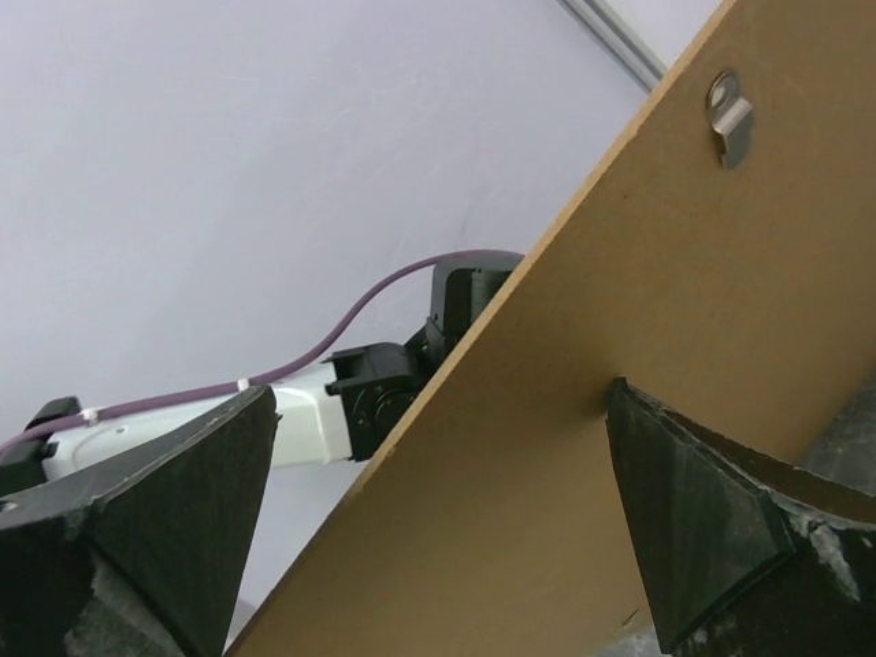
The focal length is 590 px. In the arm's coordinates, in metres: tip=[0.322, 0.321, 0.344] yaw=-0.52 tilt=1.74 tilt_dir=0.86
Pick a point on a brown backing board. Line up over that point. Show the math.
Brown backing board: pixel (720, 284)
Going straight down, the gripper lands at: (553, 470)
Offset right in the picture ≈ 0.063 m
Offset up in the picture ≈ 0.029 m
Picture right, in the arm's axes = (cos(yaw), sin(yaw)) = (cos(-0.52), sin(-0.52)) = (0.868, -0.497)
Picture up, in the arm's axes = (-sin(yaw), cos(yaw)) = (0.497, 0.868)
Move = offset right × picture right + offset up × picture up = 0.063 × (0.868, -0.497) + 0.029 × (0.497, 0.868) = (0.069, -0.006) m
New position = tip + move = (0.322, 0.321) + (0.069, -0.006) = (0.391, 0.315) m
Length of the move = √(0.069² + (-0.006)²) = 0.069 m
Already lined up (within 0.02 m)? 0.069 ≥ 0.02, so no
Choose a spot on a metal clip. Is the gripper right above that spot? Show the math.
Metal clip: pixel (728, 108)
Going straight down, the gripper lands at: (553, 470)
Offset right in the picture ≈ 0.090 m
Offset up in the picture ≈ 0.017 m
Picture right, in the arm's axes = (cos(yaw), sin(yaw)) = (cos(-0.52), sin(-0.52)) = (0.868, -0.497)
Picture up, in the arm's axes = (-sin(yaw), cos(yaw)) = (0.497, 0.868)
Move = offset right × picture right + offset up × picture up = 0.090 × (0.868, -0.497) + 0.017 × (0.497, 0.868) = (0.087, -0.030) m
New position = tip + move = (0.322, 0.321) + (0.087, -0.030) = (0.409, 0.291) m
Length of the move = √(0.087² + (-0.030)²) = 0.092 m
Lined up (within 0.02 m)? 0.092 ≥ 0.02, so no
